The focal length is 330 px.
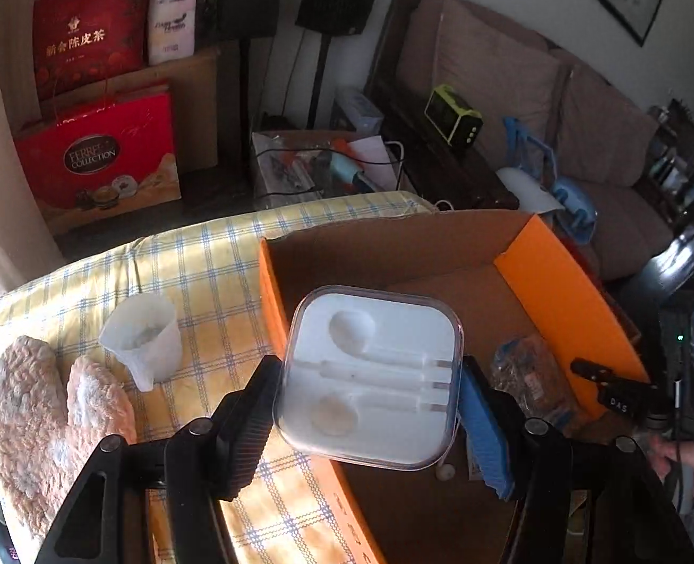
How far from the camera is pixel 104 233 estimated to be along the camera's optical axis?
0.52 metres

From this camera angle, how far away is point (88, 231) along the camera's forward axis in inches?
19.90

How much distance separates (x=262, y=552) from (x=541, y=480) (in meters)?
0.22

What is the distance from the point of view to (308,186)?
647mm

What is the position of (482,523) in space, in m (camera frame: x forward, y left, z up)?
(0.199, -0.107, -0.199)

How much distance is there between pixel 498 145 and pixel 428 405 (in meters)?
0.99

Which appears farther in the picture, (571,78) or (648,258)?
(648,258)

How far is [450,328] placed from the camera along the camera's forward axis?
110 mm

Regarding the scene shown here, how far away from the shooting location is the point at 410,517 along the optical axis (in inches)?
7.83

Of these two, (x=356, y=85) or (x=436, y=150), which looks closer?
(x=436, y=150)

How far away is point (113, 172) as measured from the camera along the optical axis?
0.47 m

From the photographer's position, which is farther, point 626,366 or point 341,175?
point 341,175

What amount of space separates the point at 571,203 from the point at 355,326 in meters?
1.00

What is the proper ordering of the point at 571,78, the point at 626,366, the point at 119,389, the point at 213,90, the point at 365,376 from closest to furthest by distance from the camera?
the point at 365,376 → the point at 119,389 → the point at 626,366 → the point at 213,90 → the point at 571,78

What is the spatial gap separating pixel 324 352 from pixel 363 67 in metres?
1.12

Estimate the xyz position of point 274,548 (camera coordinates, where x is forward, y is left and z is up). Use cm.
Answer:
(17.3, 5.6, -19.0)

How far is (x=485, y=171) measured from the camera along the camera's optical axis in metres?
0.59

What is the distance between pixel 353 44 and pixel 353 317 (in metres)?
1.08

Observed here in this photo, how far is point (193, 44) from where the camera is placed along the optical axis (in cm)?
46.6

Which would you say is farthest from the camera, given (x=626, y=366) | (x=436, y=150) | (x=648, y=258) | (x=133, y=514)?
(x=648, y=258)

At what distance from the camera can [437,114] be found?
0.63 meters

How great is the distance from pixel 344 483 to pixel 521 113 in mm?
1113

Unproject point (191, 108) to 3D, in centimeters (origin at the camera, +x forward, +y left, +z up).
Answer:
(53.5, 31.4, 34.2)
